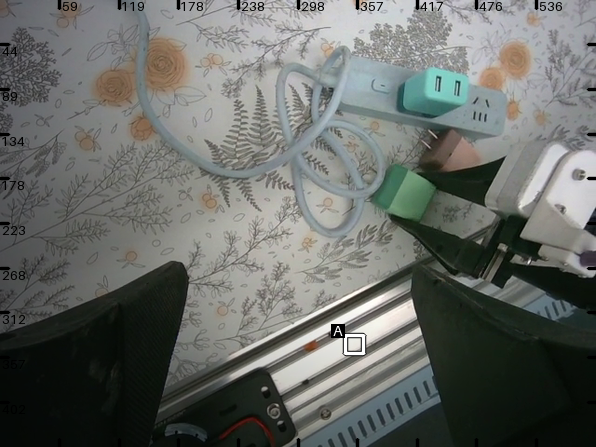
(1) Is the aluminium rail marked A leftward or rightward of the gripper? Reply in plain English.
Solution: Hmm, right.
